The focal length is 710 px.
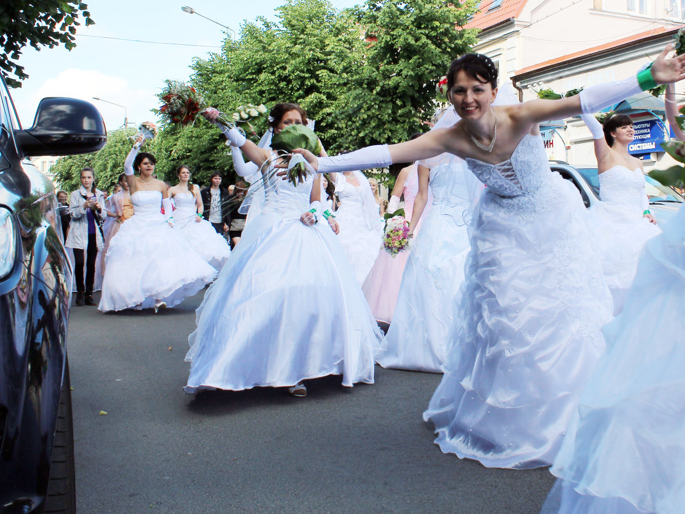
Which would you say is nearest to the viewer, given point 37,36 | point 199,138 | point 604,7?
point 37,36

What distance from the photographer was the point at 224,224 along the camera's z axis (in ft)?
52.8

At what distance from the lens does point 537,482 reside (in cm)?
352

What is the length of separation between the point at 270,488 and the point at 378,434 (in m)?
1.03

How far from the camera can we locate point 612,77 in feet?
75.5

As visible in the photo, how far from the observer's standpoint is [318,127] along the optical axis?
3335 centimetres

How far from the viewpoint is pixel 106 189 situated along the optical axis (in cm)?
7051

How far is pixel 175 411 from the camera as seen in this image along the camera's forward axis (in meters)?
5.05

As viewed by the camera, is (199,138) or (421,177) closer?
(421,177)

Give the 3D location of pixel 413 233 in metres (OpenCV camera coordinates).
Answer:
(0.73, -0.24, 7.29)

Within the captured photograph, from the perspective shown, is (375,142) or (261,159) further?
(375,142)

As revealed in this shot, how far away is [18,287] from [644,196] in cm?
666

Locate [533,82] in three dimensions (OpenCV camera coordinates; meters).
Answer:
(7.27, -6.63, 26.93)

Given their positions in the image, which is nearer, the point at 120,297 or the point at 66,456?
the point at 66,456

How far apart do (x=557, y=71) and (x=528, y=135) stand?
23.5 meters

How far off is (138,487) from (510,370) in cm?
205

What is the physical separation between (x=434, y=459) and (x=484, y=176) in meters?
1.63

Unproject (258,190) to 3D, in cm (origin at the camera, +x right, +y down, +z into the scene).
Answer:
(-68, -54, 577)

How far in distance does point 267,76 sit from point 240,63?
2028 millimetres

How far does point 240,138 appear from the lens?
5411 millimetres

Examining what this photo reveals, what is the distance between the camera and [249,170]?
575 centimetres

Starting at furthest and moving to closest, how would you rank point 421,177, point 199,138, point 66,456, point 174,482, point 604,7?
point 199,138
point 604,7
point 421,177
point 174,482
point 66,456

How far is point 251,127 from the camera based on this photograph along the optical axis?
5.96 meters
